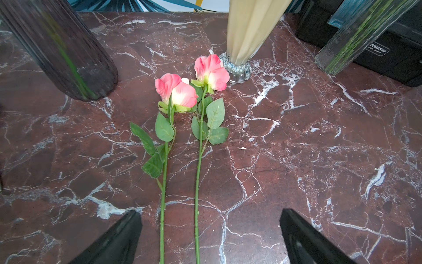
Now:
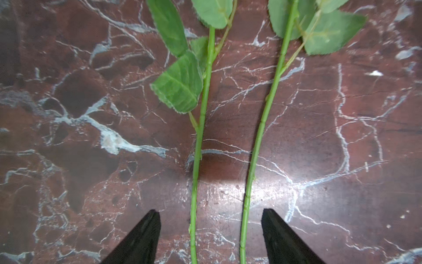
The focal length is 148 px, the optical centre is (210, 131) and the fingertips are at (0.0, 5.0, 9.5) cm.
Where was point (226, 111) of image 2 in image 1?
[178, 177]
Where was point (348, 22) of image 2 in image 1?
[225, 130]
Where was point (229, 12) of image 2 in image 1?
[173, 134]
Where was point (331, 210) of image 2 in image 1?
[246, 224]
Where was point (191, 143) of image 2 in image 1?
[159, 200]
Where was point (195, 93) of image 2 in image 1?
[159, 169]
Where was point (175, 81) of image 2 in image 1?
[150, 164]
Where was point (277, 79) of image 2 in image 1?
[200, 156]
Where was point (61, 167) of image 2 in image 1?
[61, 239]
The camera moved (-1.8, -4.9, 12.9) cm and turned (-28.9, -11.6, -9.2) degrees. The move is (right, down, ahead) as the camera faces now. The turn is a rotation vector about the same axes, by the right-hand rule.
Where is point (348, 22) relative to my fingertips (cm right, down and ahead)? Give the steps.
Same point in image 1: (225, 130)
Lens distortion: small
Corrected for the turn = (225, 130) rotated by (28.9, 11.6, 9.2) degrees = (268, 52)
Shift in x = 268 − 348 = -80 px
Pixels from centre = 268 − 210 = 58 px
Depth = (focal length × move right − pixels from centre × move ahead) / shift = (148 × (-1.8) − 58 × 12.9) / (-80) = (-266.4 − 748.2) / (-80) = -1014.6 / (-80) = 12.7 cm
Right of the camera ≈ 11.8 cm
Down from the camera ≈ -8.8 cm
From the fingertips = (right, down, depth) − fingertips = (11.8, -8.8, 12.7) − (0.0, 5.0, 9.5) = (11.8, -13.8, 3.2) cm
Between the fingers? no
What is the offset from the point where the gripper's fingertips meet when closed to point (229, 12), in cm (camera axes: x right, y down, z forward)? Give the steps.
Same point in image 1: (173, 134)
Lens distortion: small, but non-square pixels can throw off triangulation
Depth by eye ≈ 10.4 cm
Right of the camera ≈ 1.3 cm
Down from the camera ≈ -7.8 cm
From the fingertips = (right, down, depth) − fingertips = (1.3, -7.8, 10.4) − (0.0, 5.0, 9.5) = (1.3, -12.8, 0.9) cm
Between the fingers? no
